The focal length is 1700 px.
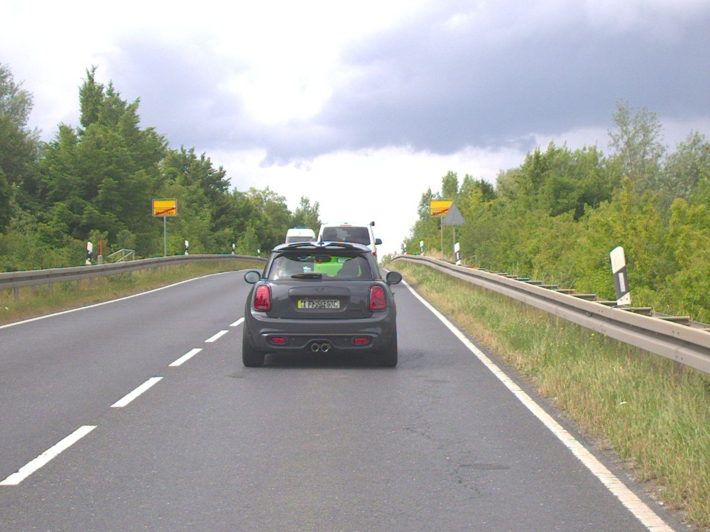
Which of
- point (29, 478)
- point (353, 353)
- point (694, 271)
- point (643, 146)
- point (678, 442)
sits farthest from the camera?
point (643, 146)

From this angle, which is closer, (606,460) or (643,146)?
(606,460)

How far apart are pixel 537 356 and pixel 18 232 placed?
3286 cm

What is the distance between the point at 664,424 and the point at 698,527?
3.15 metres

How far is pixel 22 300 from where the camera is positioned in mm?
33123

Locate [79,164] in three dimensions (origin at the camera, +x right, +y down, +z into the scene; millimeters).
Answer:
(-11994, -4414, 74202)

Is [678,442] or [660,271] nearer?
[678,442]

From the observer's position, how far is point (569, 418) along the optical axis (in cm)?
1399

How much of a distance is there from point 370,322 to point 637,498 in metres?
8.59

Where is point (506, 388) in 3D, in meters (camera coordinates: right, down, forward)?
(1.49, 1.20, 16.69)

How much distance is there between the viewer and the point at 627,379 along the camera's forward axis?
1493cm

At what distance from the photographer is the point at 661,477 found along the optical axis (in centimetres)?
1032

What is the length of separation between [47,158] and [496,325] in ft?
184

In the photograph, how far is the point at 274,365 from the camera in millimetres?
18651

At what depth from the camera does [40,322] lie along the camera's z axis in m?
28.4

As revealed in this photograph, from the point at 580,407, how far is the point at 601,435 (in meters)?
1.75

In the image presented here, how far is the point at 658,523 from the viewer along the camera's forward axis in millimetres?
8957

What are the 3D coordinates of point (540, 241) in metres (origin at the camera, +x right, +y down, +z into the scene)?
(4.89, -0.63, 44.79)

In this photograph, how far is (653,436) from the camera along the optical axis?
38.2ft

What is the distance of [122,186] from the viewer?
237ft

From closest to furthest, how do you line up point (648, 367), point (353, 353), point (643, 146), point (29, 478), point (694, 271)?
point (29, 478), point (648, 367), point (353, 353), point (694, 271), point (643, 146)

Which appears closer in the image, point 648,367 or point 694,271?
point 648,367

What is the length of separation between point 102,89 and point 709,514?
238 ft
